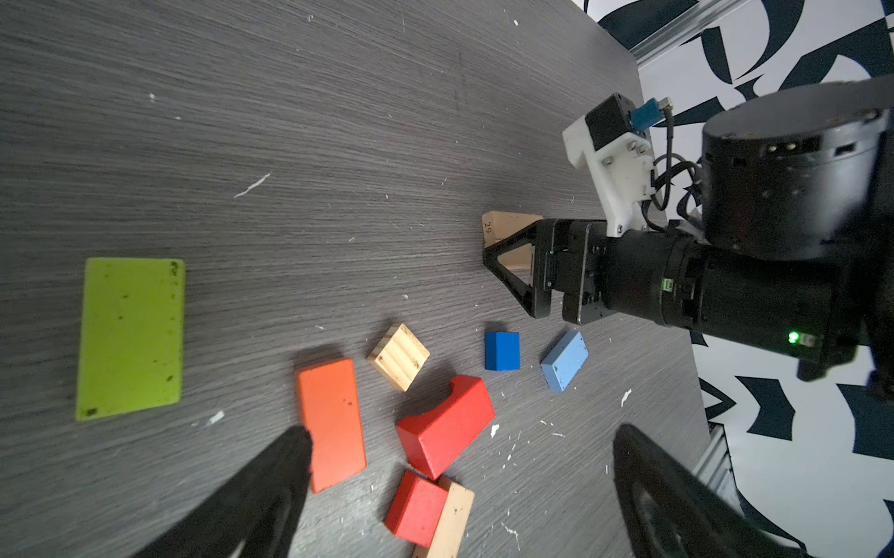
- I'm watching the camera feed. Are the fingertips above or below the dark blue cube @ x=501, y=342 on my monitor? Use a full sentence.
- The fingertips appear below the dark blue cube @ x=501, y=342 in the 2D image.
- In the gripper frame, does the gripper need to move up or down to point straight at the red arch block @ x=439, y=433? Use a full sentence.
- To aim directly at the red arch block @ x=439, y=433, the end effector must shift, in its own frame, down.
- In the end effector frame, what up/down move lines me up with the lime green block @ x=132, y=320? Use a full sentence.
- For the arm to point straight at the lime green block @ x=132, y=320, its up/down shift in the gripper's own frame is 0.9 centimetres up.
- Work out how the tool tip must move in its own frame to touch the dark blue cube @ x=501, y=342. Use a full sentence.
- The fingertips will meet the dark blue cube @ x=501, y=342 after a gripper-frame move of 3.9 centimetres right, 8.2 centimetres down and 14.5 centimetres forward.
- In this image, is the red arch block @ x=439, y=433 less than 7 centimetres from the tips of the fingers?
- no
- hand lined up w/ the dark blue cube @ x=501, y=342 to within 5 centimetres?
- no
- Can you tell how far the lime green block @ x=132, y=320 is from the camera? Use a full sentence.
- The scene depth at the lime green block @ x=132, y=320 is 13.2 centimetres.
